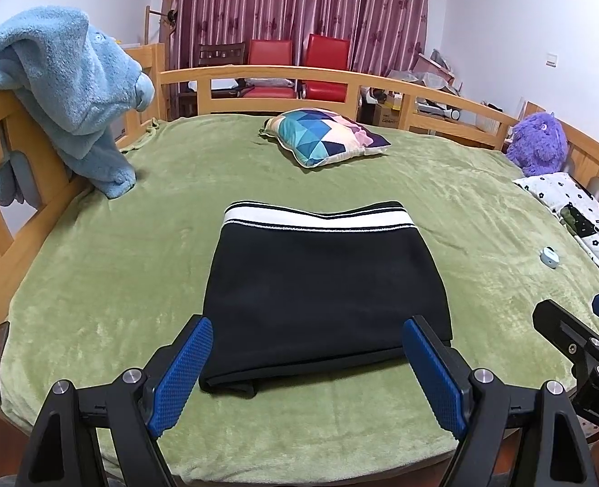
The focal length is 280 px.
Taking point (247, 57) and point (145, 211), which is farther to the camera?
point (247, 57)

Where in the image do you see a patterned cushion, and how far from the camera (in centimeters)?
[326,136], 77.2 centimeters

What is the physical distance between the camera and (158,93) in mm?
977

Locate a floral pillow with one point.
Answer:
(584, 219)

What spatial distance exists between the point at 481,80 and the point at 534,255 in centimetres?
181.8

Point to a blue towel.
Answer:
[63, 84]

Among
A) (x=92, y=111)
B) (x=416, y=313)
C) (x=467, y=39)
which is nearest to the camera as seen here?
(x=416, y=313)

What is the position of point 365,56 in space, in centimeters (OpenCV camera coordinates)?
(57.6, -168.5, 205.5)

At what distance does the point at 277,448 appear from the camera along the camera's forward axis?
0.24m

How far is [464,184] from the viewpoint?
82.4 cm

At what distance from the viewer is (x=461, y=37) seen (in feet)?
5.35

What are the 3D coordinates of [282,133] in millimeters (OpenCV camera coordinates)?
(-56, -347, 835)

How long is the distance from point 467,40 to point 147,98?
248.3cm

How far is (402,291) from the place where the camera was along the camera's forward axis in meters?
0.37

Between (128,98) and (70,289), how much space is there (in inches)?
16.72

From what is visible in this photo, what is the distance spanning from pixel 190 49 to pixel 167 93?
52.05 inches

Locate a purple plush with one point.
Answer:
[539, 142]

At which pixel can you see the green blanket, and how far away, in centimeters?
(108, 292), 36.9 centimeters

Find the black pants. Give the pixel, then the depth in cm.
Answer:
(326,292), 35.8 cm

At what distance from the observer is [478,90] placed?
1.60m

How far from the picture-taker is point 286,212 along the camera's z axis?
44.4 centimetres

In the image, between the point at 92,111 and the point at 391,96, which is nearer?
the point at 92,111

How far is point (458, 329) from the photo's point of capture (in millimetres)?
372
